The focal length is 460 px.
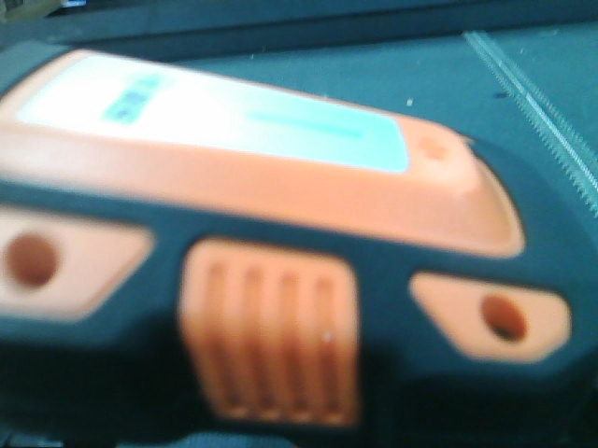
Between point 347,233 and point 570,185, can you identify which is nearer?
point 347,233

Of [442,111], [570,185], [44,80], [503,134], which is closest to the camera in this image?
[44,80]

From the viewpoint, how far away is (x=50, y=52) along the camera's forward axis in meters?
0.08

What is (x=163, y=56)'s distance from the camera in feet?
2.26

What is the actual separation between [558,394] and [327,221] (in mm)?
32

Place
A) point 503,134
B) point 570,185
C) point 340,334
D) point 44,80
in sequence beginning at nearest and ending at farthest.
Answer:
1. point 340,334
2. point 44,80
3. point 570,185
4. point 503,134

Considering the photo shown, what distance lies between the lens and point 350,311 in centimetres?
5.2

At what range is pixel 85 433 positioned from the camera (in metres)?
0.06

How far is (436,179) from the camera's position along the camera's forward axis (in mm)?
68

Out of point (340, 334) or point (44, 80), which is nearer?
point (340, 334)

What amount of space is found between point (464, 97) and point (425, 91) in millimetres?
42

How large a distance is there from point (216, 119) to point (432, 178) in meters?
0.03

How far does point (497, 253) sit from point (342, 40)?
0.65 meters

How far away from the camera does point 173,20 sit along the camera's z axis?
659mm

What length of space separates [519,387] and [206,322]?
0.04 metres

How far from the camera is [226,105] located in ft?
0.25

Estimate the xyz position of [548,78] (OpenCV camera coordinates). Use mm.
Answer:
(267, -138, 492)

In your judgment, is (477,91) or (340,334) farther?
(477,91)

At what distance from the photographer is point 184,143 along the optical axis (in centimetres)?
6.4

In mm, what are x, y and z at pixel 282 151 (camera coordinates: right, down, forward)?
(-2, -8, 66)

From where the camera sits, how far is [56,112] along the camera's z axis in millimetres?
66

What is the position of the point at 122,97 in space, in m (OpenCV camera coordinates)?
(-0.026, -0.017, 0.072)

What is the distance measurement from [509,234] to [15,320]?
60 mm
